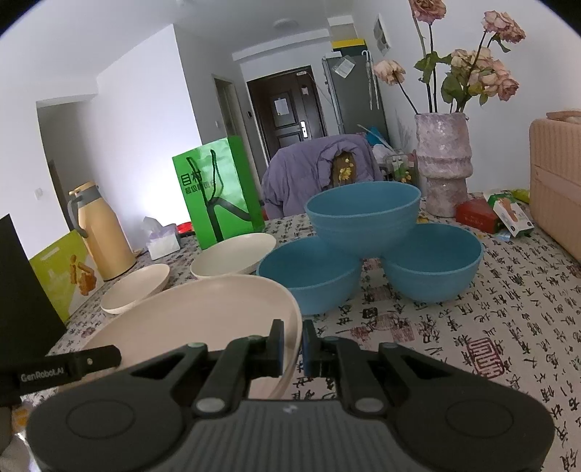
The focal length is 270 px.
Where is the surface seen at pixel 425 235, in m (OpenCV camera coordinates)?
(0.222, -0.044, 0.409)

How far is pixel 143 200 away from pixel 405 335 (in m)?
3.780

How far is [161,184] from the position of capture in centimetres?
311.6

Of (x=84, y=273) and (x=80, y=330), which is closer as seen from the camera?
(x=80, y=330)

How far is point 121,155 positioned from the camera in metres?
2.959

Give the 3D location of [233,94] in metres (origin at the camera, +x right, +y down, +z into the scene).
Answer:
(-0.974, -2.823, 3.861)

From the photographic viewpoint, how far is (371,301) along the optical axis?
394mm

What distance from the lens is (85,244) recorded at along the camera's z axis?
69.3cm

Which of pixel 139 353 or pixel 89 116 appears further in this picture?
pixel 89 116

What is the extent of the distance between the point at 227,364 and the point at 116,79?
413.4cm

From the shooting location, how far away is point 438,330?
30.5cm

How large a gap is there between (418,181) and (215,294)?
2.201m

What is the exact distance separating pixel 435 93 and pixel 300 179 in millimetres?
930

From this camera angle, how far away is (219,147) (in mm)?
636

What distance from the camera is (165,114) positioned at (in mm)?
2651

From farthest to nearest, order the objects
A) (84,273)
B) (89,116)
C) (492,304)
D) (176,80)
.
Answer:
(89,116) → (176,80) → (84,273) → (492,304)

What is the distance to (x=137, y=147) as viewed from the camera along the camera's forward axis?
289.2 centimetres

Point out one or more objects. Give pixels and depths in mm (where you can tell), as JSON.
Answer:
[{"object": "pink case", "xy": [556, 182]}, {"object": "table", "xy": [417, 339], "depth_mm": 304}]
